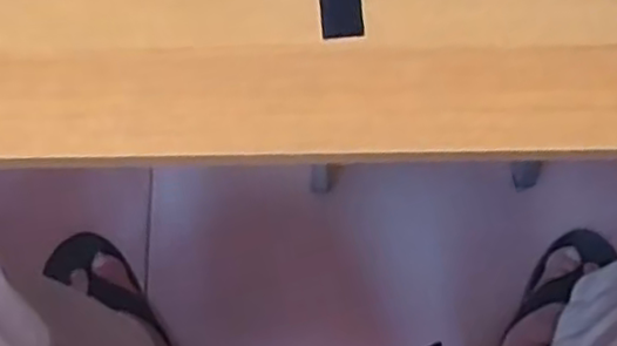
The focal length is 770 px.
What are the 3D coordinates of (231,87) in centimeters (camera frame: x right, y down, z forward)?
(-3.5, -3.9, 34.9)

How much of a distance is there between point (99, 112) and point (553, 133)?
0.661 feet

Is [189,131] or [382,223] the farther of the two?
[382,223]

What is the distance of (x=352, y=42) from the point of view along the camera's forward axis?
351mm

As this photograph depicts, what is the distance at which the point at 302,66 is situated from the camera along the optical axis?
0.35 meters

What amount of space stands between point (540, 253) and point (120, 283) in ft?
1.46

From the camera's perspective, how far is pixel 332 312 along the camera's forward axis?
82.3cm

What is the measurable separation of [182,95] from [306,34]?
63 mm

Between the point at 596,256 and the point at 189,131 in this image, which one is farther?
the point at 596,256

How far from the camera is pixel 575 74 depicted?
0.34 meters

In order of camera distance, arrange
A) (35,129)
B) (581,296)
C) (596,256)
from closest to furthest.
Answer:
(35,129)
(581,296)
(596,256)

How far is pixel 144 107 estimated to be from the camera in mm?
347

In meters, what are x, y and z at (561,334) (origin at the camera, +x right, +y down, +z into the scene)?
(0.218, 0.139, 0.665)

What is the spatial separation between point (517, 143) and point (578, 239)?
53.7cm

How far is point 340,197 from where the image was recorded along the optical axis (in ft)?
2.74

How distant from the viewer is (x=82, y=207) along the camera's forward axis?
32.21 inches

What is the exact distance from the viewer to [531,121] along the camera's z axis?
340 millimetres

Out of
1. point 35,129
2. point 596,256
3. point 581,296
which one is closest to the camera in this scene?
point 35,129

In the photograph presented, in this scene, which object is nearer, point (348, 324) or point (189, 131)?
point (189, 131)

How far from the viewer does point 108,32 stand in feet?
1.17

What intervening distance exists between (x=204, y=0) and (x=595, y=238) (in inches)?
23.86

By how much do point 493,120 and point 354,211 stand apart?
1.640ft

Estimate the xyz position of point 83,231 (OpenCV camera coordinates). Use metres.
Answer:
(-0.236, 0.061, 0.819)
